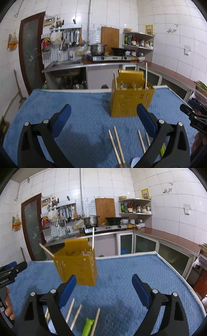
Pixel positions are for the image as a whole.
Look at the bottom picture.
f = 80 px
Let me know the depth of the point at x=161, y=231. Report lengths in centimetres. 117.3 centimetres or so.
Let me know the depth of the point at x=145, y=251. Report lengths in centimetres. 111.4 centimetres or so.
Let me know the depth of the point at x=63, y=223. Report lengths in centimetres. 136.5 centimetres or so.
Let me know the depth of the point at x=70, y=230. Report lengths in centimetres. 144.7 centimetres or so.
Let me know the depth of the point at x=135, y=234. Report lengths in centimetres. 123.5 centimetres or so.
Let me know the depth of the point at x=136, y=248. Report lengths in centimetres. 133.3 centimetres or so.
